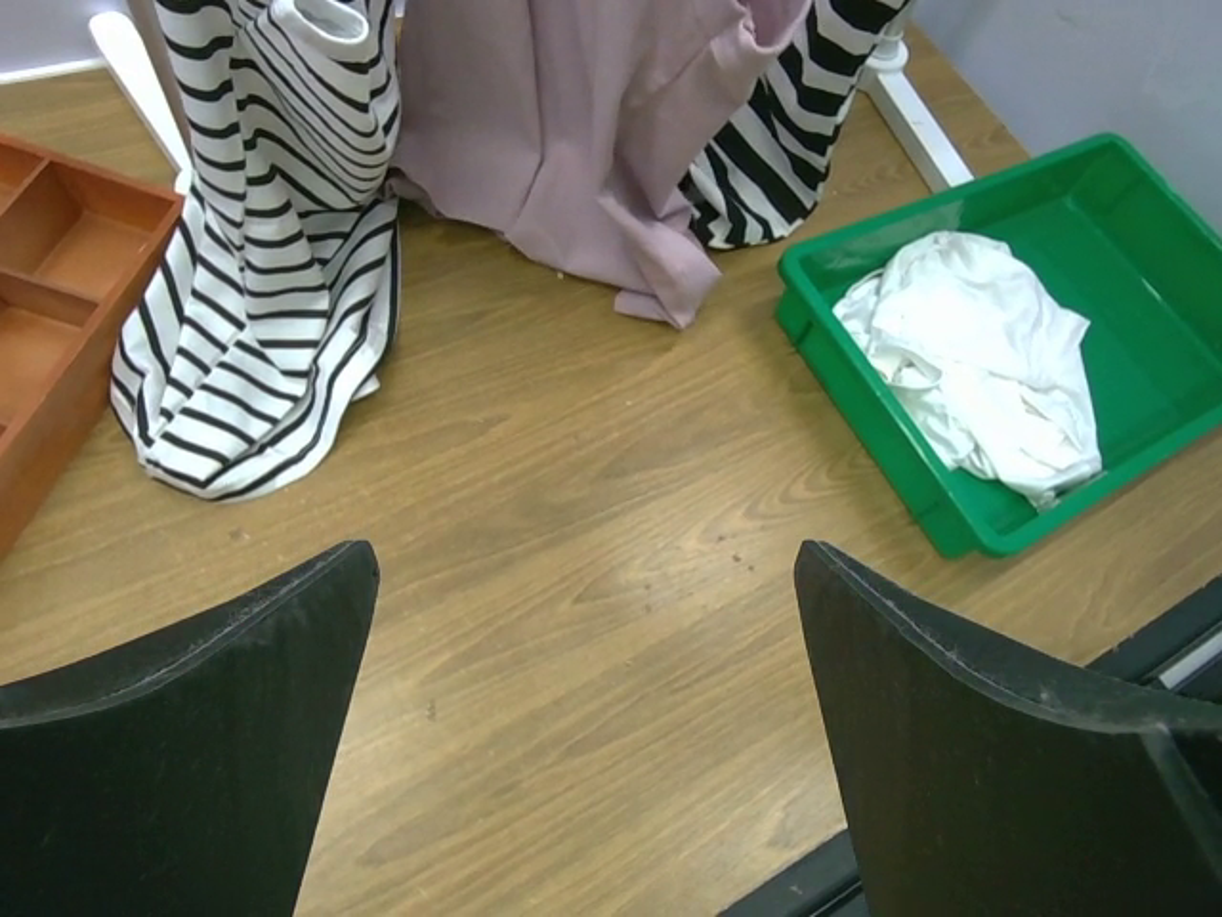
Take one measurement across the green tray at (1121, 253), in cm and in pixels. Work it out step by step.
Actual span ≈ 25.1 cm
Edges: (943, 192), (1126, 483)
Span in the image = √((1126 - 943)² + (483 - 192)²) = 344 px
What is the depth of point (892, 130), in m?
0.68
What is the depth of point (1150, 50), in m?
0.62
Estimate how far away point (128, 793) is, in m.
0.07
